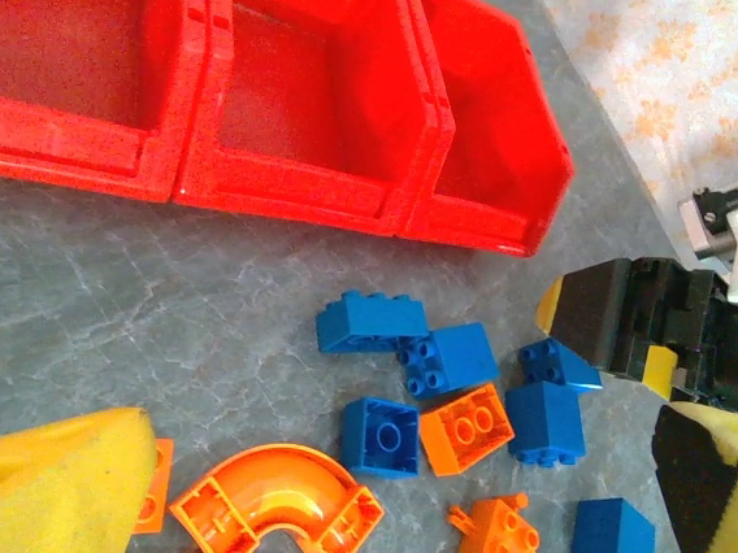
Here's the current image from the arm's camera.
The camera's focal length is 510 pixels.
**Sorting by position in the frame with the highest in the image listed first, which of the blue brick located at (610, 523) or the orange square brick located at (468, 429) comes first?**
The orange square brick

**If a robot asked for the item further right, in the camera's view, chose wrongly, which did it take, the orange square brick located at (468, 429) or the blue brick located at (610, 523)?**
The orange square brick

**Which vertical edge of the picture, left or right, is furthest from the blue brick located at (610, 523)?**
Left

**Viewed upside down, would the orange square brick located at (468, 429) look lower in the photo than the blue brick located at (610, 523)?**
Yes

